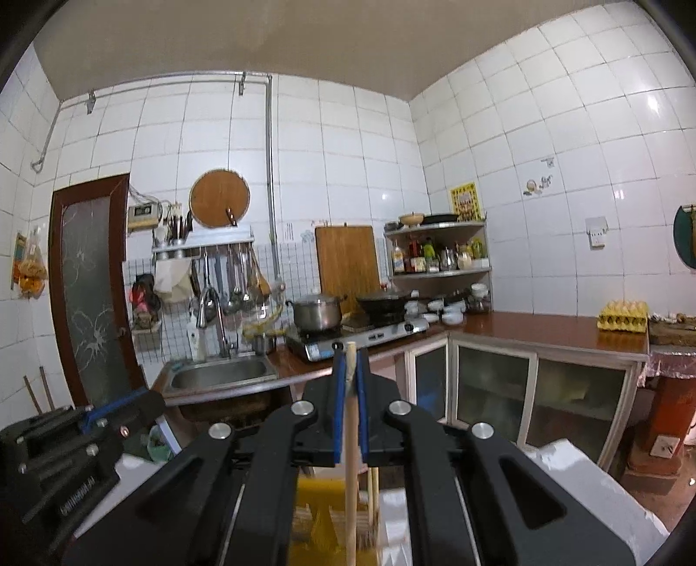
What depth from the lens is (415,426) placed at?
0.071 meters

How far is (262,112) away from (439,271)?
5.389 feet

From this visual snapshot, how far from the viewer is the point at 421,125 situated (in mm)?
2064

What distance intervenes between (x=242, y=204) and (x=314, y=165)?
57.0cm

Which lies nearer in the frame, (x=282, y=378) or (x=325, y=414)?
(x=325, y=414)

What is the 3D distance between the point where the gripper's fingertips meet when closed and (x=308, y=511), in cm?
27.9

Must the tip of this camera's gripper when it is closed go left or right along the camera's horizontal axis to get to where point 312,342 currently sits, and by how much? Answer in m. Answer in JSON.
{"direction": "left", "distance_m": 0.164}

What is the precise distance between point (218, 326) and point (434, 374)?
4.035ft

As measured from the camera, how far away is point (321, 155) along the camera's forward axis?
1703 mm

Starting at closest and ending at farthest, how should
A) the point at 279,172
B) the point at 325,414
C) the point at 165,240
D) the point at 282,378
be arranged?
the point at 325,414 < the point at 282,378 < the point at 165,240 < the point at 279,172

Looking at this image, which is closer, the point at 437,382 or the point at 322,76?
the point at 437,382

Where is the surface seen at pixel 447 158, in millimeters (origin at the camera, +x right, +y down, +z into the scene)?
(801, -1034, 1904)

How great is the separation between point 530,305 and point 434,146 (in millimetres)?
1493

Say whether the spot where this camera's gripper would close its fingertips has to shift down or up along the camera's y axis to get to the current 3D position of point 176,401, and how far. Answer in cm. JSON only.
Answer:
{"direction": "down", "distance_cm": 39.3}

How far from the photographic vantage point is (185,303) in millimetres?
1301

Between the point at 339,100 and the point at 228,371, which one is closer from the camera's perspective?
the point at 228,371

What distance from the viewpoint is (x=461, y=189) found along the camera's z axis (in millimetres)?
1846

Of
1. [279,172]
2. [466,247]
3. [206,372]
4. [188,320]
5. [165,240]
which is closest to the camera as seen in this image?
[206,372]

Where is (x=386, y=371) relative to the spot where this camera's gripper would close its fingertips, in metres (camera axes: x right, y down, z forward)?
(0.188, 0.391, 1.164)

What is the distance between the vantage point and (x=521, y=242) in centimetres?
147.8

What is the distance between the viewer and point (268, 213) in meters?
1.534

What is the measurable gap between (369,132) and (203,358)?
1.987 m

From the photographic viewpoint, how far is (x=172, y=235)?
47.40 inches

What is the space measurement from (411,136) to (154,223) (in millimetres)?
2138

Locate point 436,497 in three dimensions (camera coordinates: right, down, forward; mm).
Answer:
(20, 48, 44)

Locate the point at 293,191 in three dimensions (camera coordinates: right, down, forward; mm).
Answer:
(-351, -597, 1607)

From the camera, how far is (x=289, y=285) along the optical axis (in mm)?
1591
